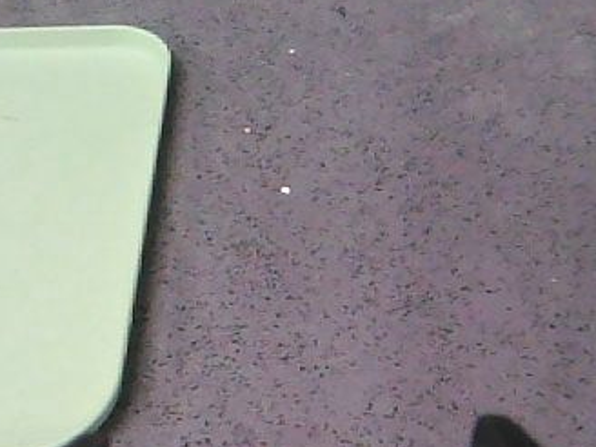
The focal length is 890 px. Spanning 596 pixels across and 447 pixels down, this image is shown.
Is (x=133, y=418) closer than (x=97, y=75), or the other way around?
(x=133, y=418)

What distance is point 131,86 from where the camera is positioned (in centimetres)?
47.2

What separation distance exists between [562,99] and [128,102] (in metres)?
0.22

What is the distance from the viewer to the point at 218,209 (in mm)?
411

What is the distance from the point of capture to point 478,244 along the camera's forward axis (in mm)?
390

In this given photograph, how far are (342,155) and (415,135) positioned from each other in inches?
1.52

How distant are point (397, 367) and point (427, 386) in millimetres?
14

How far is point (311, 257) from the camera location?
389 millimetres

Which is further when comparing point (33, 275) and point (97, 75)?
point (97, 75)

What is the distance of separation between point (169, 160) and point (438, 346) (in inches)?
6.45

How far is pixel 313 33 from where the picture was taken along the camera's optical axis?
0.51 metres

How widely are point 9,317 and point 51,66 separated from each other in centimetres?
17.4

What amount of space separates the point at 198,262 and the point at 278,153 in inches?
3.08

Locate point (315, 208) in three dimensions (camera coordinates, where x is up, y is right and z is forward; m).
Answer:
(0.007, 0.008, 0.410)

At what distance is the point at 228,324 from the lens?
0.36 meters

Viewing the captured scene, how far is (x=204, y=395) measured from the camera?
0.34 meters

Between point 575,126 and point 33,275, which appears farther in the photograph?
point 575,126

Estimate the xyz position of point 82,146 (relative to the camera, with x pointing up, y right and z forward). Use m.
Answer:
(0.038, -0.106, 0.440)

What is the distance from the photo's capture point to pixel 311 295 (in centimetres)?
37.4

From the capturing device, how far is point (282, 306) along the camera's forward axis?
37.0 cm

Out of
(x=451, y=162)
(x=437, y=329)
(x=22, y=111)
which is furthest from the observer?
(x=22, y=111)

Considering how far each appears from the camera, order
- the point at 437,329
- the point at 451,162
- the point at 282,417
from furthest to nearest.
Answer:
1. the point at 451,162
2. the point at 437,329
3. the point at 282,417

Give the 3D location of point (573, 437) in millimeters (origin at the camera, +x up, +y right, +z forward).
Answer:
(-77, 99, 324)
